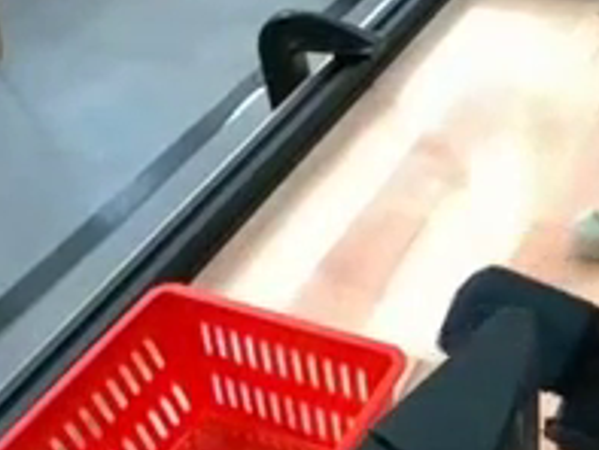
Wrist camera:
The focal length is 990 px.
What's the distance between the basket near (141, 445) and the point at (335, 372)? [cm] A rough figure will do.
8 centimeters
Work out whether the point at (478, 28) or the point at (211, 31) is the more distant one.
the point at (211, 31)
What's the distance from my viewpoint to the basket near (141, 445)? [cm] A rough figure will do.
40 centimeters
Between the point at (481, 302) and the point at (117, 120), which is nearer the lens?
the point at (481, 302)
